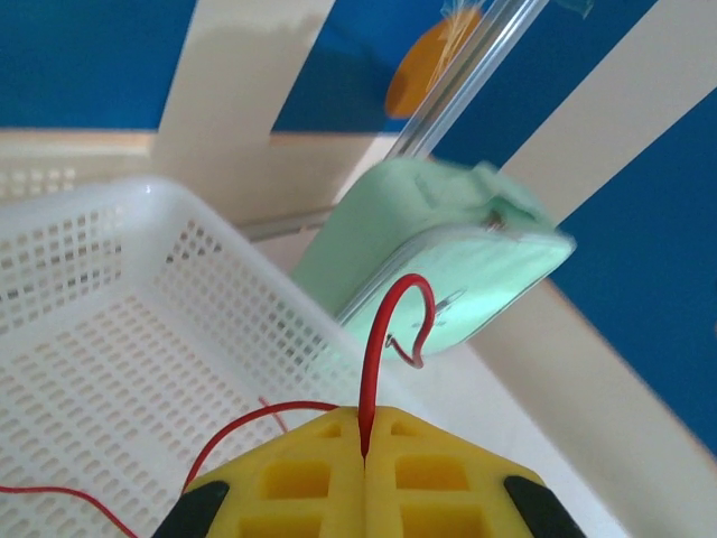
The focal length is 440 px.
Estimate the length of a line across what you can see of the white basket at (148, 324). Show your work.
Actual size ≈ 23.4 cm
Edge pixels: (180, 187), (180, 487)
Size in pixels = 487 − 187 = 300 px
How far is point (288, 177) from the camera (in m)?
0.556
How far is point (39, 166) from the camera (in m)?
0.325
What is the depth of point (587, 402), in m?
0.614
